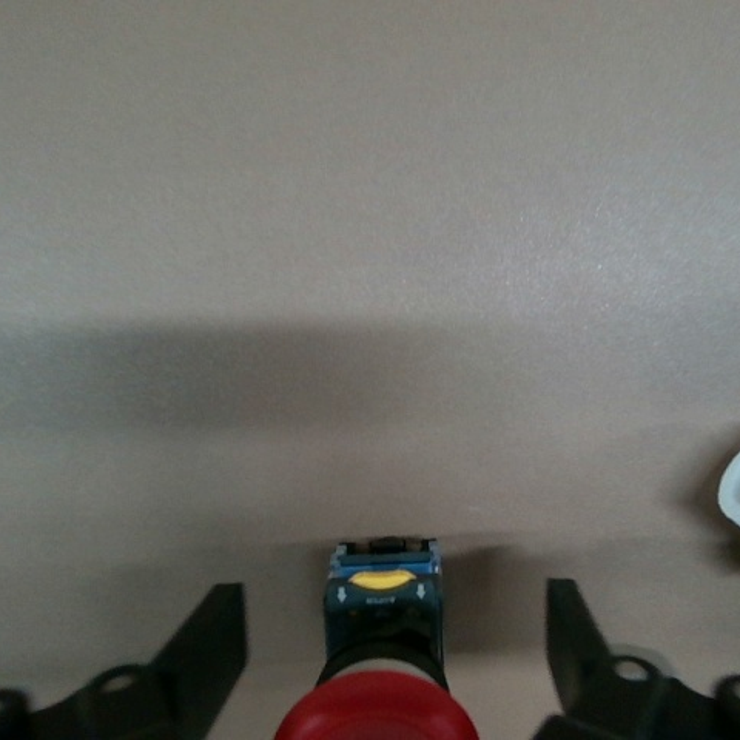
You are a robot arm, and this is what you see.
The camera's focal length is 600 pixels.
Question: Which is closest to the pincers, the yellow button at pixel (370, 578) or the red button at pixel (370, 705)? Answer in JSON.
Answer: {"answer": "yellow button"}

